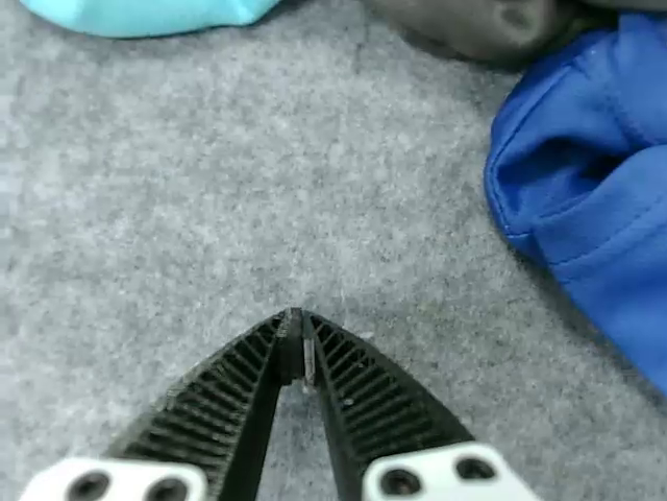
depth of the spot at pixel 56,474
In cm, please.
7.1 cm
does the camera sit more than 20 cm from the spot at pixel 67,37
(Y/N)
N
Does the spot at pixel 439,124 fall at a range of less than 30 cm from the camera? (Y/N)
Y
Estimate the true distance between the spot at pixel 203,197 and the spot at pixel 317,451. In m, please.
0.079 m
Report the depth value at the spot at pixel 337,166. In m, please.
0.139 m
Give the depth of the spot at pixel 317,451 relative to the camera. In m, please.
0.135 m
